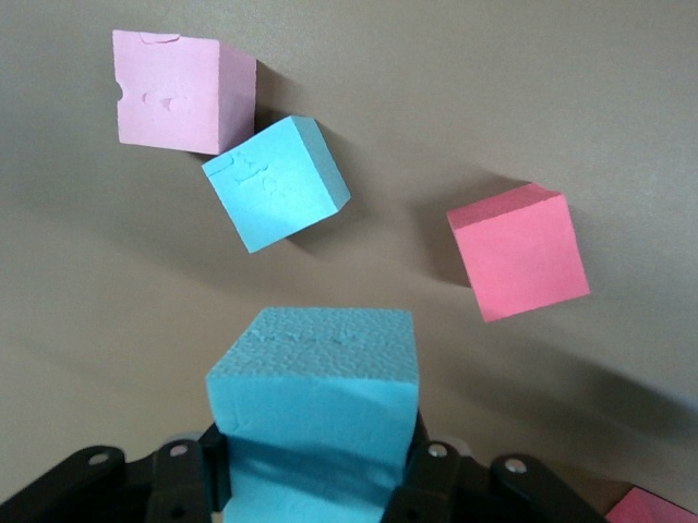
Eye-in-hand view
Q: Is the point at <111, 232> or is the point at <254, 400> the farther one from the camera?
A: the point at <111, 232>
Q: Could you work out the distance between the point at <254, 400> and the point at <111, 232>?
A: ~0.28 m
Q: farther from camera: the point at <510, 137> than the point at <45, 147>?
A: no
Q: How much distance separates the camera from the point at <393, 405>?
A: ~0.11 m
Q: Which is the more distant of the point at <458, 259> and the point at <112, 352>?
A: the point at <112, 352>
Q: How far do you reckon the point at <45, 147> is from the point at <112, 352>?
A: ~0.17 m
